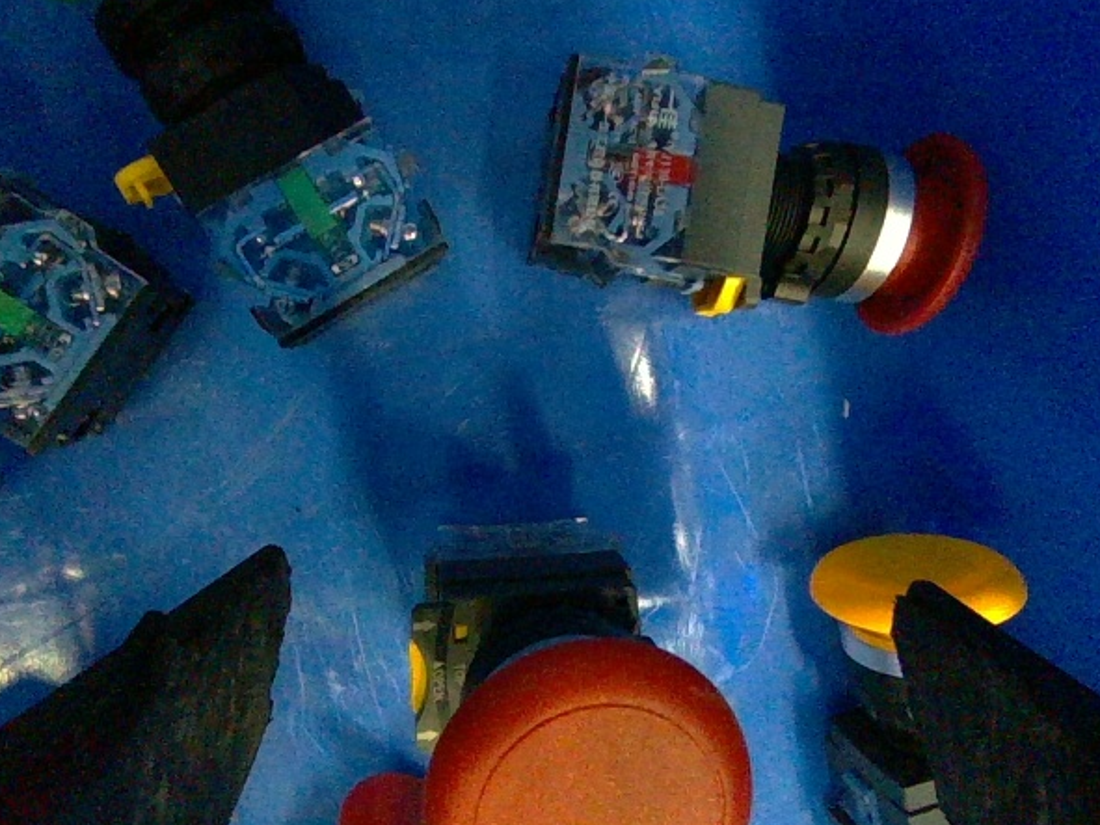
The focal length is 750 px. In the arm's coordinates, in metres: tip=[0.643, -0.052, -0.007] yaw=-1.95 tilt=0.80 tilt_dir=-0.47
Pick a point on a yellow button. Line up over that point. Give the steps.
Yellow button: pixel (873, 570)
Where the gripper would land: (572, 584)
Gap right in the image ≈ 0.065 m
Gap up in the image ≈ 0.005 m
Image right, in the arm's axes = (cos(yaw), sin(yaw)) = (cos(-1.95), sin(-1.95)) = (-0.370, -0.929)
Image up, in the arm's axes = (-sin(yaw), cos(yaw)) = (0.929, -0.370)
Move = gap right * image right + gap up * image up = 0.065 * (-0.370, -0.929) + 0.005 * (0.929, -0.370) = (-0.019, -0.062) m
Goal = tip + move = (0.643, -0.052) + (-0.019, -0.062) = (0.624, -0.114) m
Length of the move = sqrt((-0.019)^2 + (-0.062)^2) = 0.065 m
Already lined up (within 0.02 m)? 0.065 >= 0.02, so no
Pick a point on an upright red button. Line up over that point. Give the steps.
Upright red button: pixel (587, 757)
Where the gripper would land: (572, 584)
Gap right in the image ≈ -0.004 m
Gap up in the image ≈ -0.020 m
Image right, in the arm's axes = (cos(yaw), sin(yaw)) = (cos(-1.95), sin(-1.95)) = (-0.370, -0.929)
Image up, in the arm's axes = (-sin(yaw), cos(yaw)) = (0.929, -0.370)
Move = gap right * image right + gap up * image up = -0.004 * (-0.370, -0.929) + (-0.020) * (0.929, -0.370) = (-0.017, 0.011) m
Goal = tip + move = (0.643, -0.052) + (-0.017, 0.011) = (0.626, -0.041) m
Length of the move = sqrt((-0.017)^2 + 0.011^2) = 0.02025 m
Already lined up (within 0.02 m)? 0.02025 >= 0.02, so no
